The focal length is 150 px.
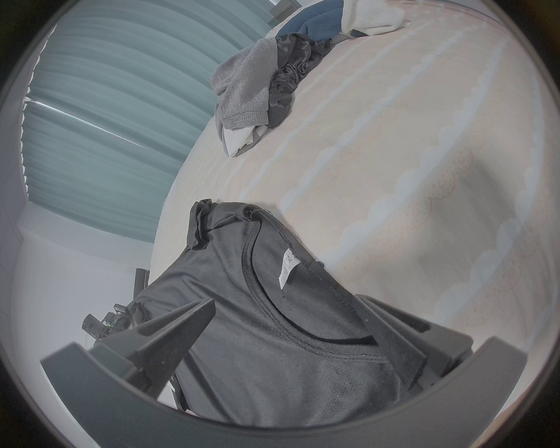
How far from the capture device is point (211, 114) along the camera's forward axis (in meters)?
1.11

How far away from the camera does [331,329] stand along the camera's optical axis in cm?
9.3

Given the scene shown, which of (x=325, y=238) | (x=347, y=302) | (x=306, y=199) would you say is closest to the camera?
(x=347, y=302)

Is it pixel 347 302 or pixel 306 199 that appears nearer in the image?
pixel 347 302

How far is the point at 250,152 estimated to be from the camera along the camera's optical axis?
0.823ft

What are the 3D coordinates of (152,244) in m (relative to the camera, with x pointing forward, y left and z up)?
(2.084, 2.137, -0.338)

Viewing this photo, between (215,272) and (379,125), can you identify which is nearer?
(379,125)

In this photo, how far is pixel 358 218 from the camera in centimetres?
10.5

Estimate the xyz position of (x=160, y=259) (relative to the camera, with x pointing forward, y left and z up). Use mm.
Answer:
(622, 589, -173)

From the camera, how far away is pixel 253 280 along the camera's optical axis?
154mm

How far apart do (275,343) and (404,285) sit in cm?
11.6

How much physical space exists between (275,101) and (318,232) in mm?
214

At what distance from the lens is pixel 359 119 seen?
0.405 ft

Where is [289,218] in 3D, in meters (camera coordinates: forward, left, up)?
(0.151, -0.010, 0.006)

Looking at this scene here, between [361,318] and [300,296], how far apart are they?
0.175 ft

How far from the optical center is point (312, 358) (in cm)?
9.2

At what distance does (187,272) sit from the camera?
0.27m

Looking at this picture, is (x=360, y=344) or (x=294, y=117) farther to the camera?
(x=294, y=117)

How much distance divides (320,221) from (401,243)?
65 millimetres

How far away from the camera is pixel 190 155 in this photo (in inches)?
37.37

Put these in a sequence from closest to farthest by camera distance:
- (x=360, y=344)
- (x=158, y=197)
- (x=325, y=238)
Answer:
(x=360, y=344)
(x=325, y=238)
(x=158, y=197)

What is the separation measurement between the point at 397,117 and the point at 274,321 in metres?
0.22

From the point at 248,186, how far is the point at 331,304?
0.19 m
